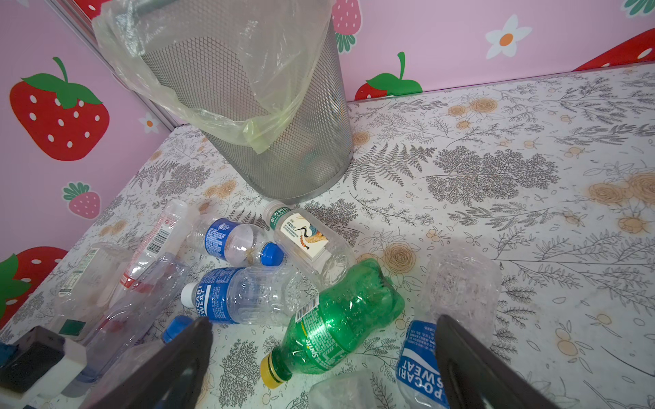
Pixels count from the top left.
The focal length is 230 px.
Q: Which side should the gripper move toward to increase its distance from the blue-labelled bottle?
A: Left
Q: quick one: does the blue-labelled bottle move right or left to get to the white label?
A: Left
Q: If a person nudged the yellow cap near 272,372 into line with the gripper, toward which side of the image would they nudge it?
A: Right
